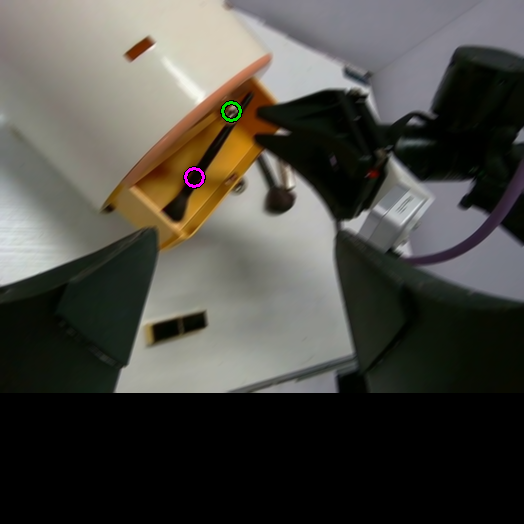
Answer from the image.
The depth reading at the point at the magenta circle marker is 367 mm.
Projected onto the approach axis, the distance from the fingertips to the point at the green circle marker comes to 166 mm.
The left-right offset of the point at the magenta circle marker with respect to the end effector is 66 mm to the left.
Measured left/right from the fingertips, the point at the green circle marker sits 17 mm to the left.
